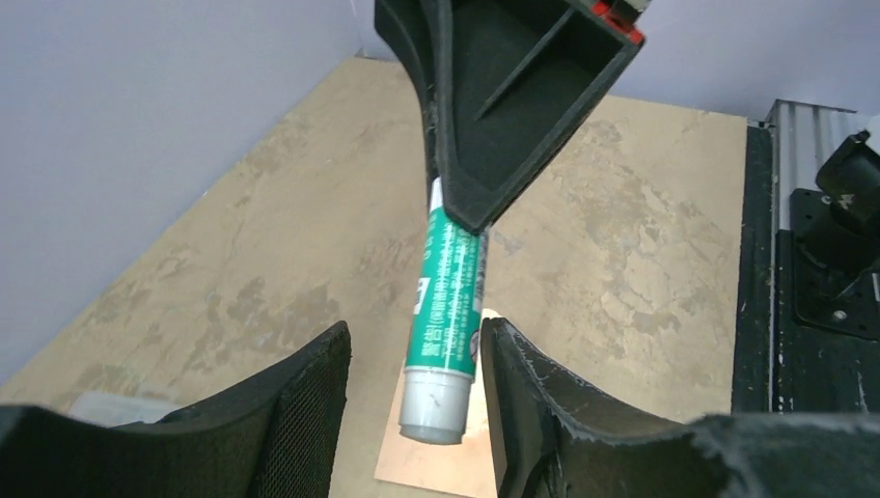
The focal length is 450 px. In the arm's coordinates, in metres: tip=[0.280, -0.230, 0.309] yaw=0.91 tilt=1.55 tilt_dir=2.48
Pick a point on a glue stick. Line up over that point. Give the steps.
Glue stick: at (444, 334)
Spot straight below the gripper: (422, 326)
Offset right in the picture ≈ 0.010 m
Offset up in the picture ≈ -0.018 m
Picture right, in the arm's axes = (cos(yaw), sin(yaw)) = (cos(0.91), sin(0.91)) = (0.614, 0.790)
Picture up, in the arm's axes = (-sin(yaw), cos(yaw)) = (-0.790, 0.614)
Move = offset right × picture right + offset up × picture up = 0.010 × (0.614, 0.790) + (-0.018) × (-0.790, 0.614) = (0.020, -0.003) m
New position = tip + move = (0.280, -0.230) + (0.020, -0.003) = (0.300, -0.233) m
Length of the move = √(0.020² + (-0.003)²) = 0.02022 m
Lined up to begin with (within 0.02 m)? 0.02022 ≥ 0.02, so no
